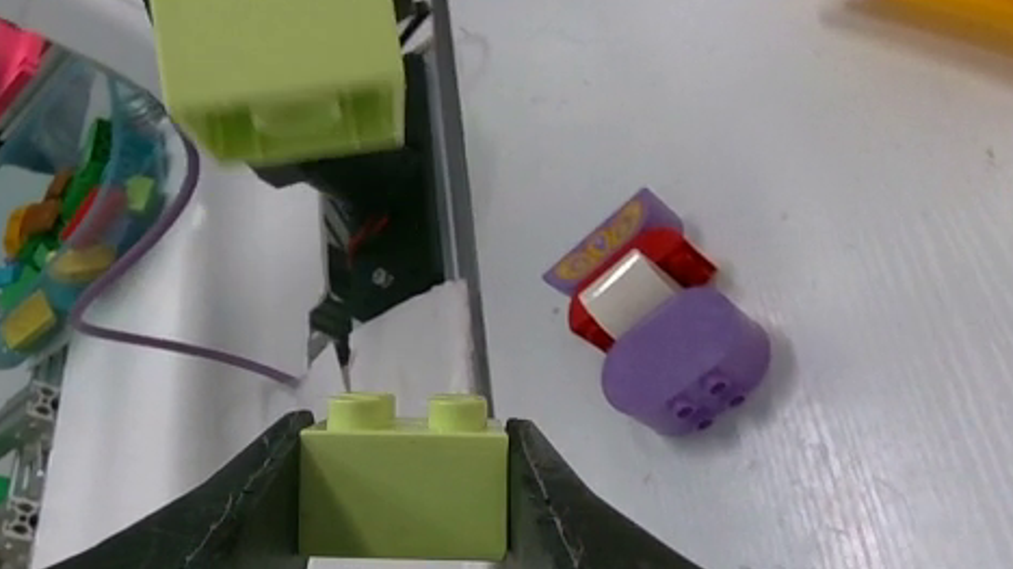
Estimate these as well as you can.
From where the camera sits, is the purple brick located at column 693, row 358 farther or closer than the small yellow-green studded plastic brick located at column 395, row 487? farther
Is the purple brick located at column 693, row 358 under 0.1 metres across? Yes
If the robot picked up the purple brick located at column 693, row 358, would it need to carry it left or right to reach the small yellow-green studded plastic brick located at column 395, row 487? left
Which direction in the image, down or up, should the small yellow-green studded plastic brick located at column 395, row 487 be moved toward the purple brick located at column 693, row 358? up
